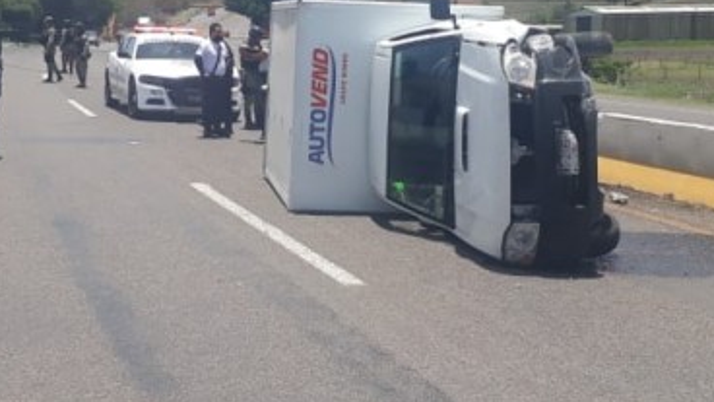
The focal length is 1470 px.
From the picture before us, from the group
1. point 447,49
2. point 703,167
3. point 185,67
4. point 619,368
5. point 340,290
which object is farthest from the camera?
point 185,67

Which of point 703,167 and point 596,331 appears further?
point 703,167

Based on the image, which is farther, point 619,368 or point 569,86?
point 569,86

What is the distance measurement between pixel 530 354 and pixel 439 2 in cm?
524

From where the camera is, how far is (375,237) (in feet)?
41.3

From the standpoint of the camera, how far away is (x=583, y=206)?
10927 millimetres

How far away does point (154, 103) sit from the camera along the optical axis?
2631 cm

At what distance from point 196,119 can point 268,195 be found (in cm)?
1177

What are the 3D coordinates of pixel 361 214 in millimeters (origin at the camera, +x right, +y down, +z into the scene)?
(44, 127, 13907)

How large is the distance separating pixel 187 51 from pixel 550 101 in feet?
58.1

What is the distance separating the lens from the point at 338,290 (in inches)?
396

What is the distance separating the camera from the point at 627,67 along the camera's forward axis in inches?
2314

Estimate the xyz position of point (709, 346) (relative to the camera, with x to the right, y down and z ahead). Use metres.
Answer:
(2.03, 0.83, 8.59)

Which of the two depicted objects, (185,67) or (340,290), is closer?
(340,290)

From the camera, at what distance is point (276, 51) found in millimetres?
15251

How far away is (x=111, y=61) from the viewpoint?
30.6 meters

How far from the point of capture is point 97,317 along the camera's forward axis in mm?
9053

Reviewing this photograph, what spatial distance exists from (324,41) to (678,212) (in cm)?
410

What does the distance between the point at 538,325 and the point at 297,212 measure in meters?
5.14

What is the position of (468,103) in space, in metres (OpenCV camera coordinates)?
(0.87, -0.76, 11.49)

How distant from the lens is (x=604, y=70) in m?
54.3

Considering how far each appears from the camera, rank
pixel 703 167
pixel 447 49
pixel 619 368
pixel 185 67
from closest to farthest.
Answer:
pixel 619 368 < pixel 447 49 < pixel 703 167 < pixel 185 67

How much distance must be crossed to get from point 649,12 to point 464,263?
48.8 metres
